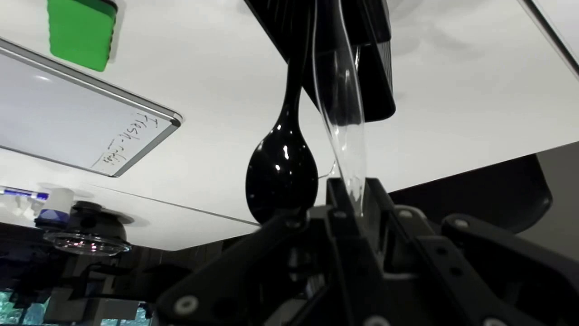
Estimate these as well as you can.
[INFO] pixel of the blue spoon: can't see any blue spoon
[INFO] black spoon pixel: 282,176
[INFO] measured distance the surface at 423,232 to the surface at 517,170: 693 mm
